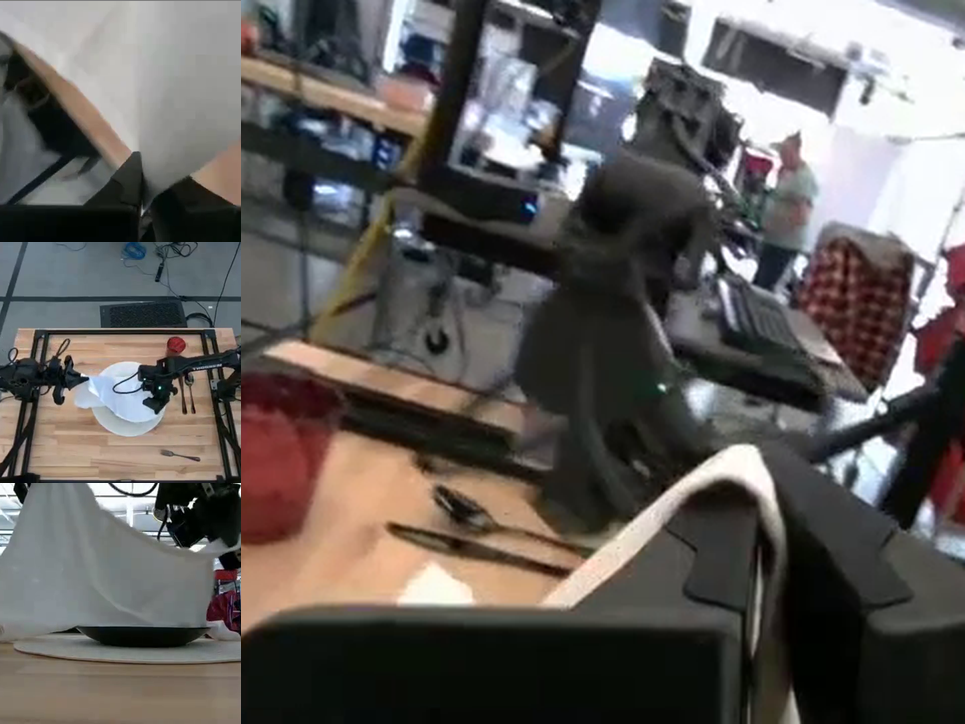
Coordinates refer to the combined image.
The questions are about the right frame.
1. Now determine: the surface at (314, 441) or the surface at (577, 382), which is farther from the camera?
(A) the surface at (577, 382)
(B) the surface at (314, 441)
(B)
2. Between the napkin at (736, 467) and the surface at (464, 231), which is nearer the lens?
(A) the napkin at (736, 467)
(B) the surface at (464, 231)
(A)
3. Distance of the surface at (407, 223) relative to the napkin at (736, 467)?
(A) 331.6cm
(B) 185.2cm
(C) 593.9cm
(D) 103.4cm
(D)
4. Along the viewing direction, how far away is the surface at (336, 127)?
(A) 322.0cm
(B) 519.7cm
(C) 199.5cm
(A)
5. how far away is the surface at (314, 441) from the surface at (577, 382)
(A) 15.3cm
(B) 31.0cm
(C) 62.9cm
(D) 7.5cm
(B)
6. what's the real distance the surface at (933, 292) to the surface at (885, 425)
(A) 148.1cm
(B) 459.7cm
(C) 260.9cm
(C)
